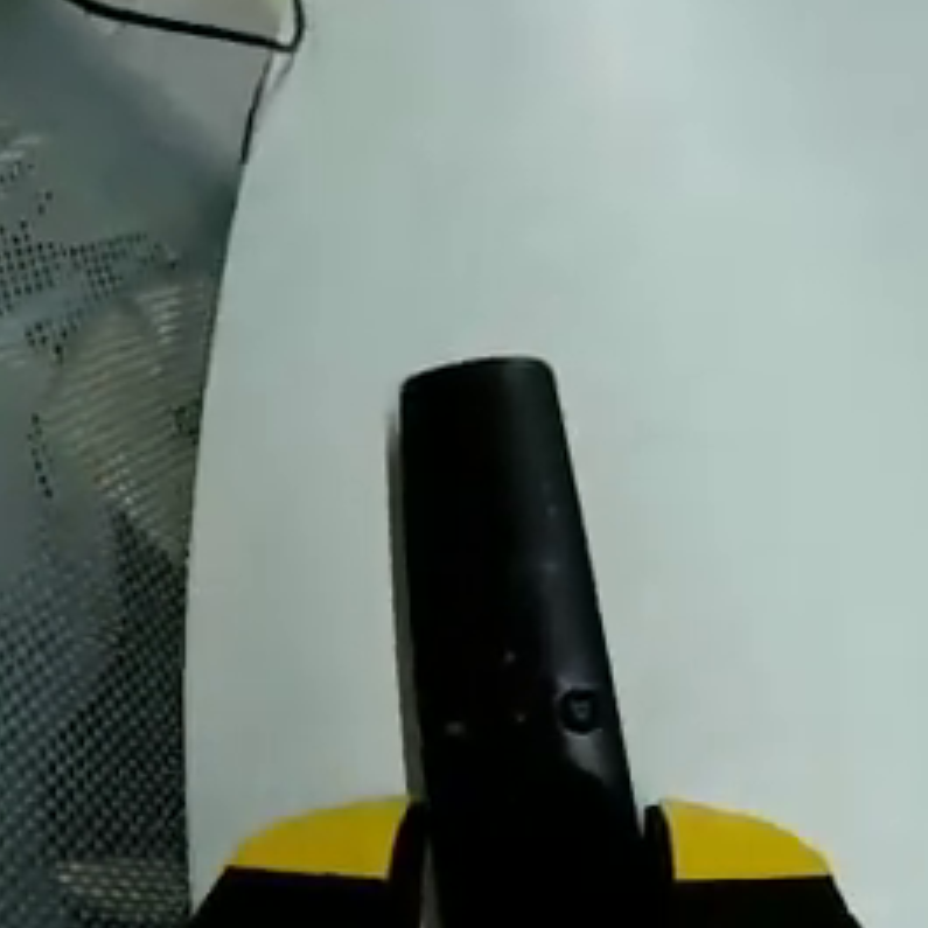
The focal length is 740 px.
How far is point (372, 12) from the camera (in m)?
0.330
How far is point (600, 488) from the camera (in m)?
0.169
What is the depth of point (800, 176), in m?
0.229
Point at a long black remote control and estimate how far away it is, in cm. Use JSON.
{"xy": [530, 800], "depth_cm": 11.4}
